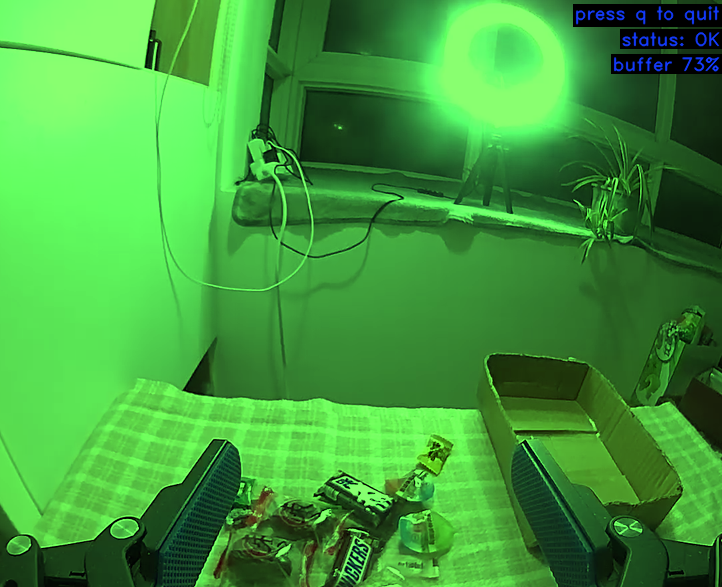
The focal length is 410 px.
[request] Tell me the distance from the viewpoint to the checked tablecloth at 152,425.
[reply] 0.381 m
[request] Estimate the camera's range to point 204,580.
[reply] 0.230 m
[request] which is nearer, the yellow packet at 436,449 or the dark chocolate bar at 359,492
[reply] the dark chocolate bar
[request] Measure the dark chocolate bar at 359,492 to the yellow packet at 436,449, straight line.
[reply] 0.108 m
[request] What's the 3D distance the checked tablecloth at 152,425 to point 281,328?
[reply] 0.482 m
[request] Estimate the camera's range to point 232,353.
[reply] 0.875 m
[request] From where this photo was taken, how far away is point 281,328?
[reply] 0.855 m
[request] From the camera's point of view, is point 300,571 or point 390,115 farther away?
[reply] point 390,115
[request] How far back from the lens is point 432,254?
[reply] 0.806 m
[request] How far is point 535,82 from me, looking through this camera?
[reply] 0.740 m
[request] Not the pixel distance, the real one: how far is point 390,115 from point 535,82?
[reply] 0.763 m
